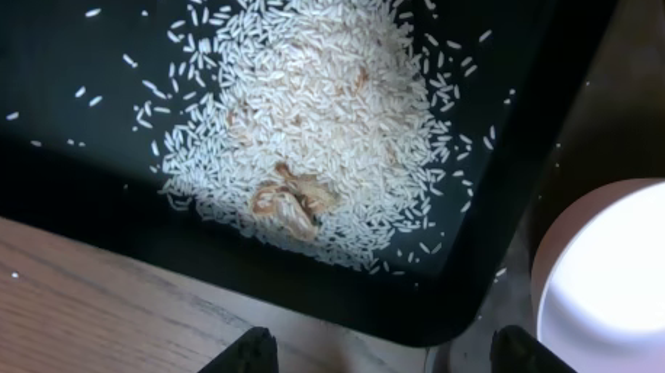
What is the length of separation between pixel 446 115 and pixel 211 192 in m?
0.119

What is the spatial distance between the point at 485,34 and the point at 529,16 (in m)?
0.021

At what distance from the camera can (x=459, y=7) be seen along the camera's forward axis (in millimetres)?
206

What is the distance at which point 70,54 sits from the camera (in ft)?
0.743

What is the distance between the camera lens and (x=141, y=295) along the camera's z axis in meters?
0.258

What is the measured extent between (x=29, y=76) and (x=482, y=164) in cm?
21.5

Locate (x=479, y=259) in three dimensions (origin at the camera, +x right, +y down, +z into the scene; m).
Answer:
(0.067, 0.033, 0.210)

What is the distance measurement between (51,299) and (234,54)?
163 mm

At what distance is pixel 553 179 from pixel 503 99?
4.7 centimetres

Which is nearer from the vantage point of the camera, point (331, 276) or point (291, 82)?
point (291, 82)

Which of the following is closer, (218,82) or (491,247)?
(491,247)

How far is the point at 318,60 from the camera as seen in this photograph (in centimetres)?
20.8

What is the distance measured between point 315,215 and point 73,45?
0.135 metres

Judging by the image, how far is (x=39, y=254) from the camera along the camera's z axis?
25.6 cm

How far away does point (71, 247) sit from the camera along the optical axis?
25.4 centimetres

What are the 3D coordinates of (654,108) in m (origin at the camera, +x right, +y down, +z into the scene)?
(0.152, -0.037, 0.208)

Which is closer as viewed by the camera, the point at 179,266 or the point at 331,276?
the point at 179,266

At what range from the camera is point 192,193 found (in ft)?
0.779

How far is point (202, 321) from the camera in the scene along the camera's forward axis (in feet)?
0.851

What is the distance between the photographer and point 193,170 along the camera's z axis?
23.4 centimetres

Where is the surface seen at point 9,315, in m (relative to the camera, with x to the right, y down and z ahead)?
(-0.170, 0.068, 0.266)
